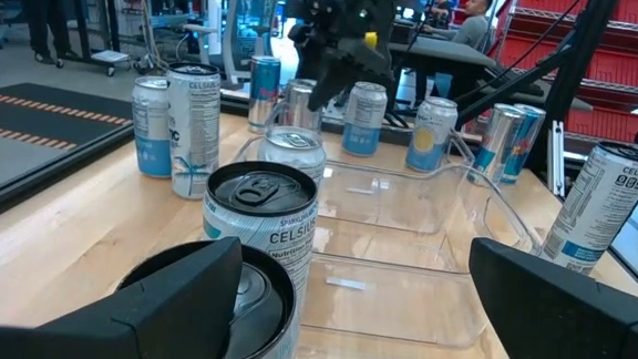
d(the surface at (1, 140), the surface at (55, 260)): 284.3cm
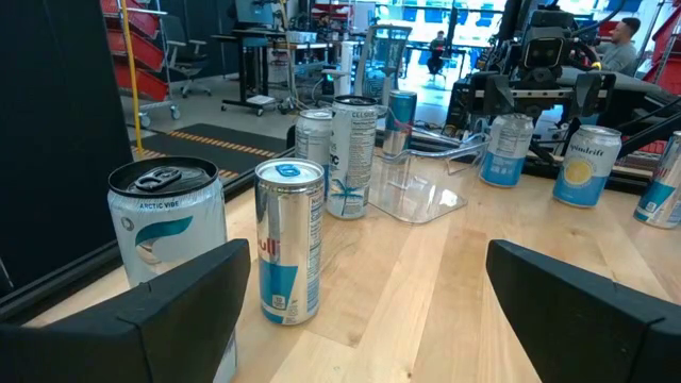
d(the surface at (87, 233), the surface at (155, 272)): 152.1cm
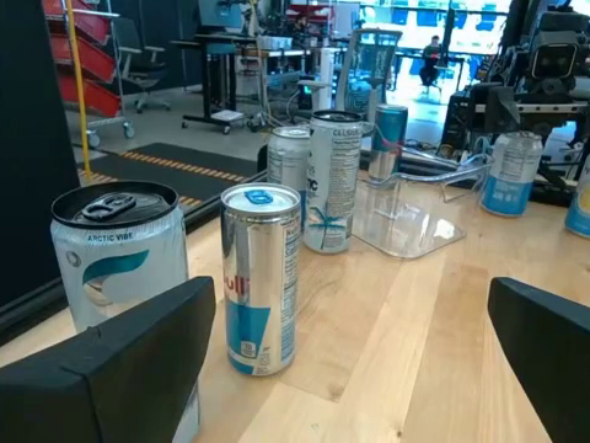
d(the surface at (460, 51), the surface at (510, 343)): 420.1cm
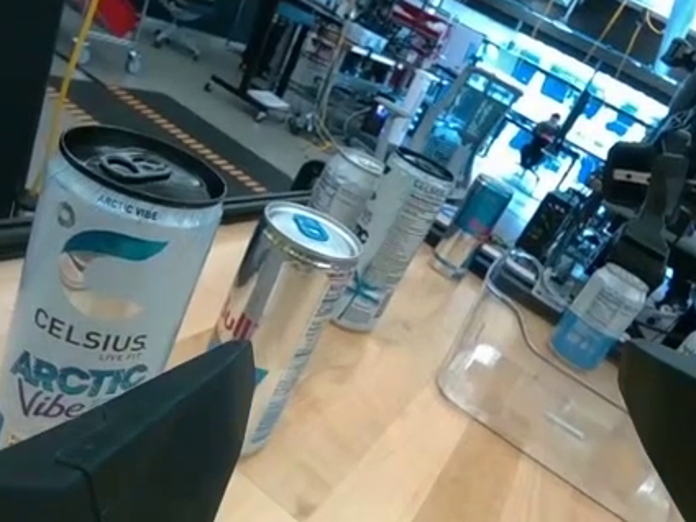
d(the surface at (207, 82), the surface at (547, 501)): 460.9cm
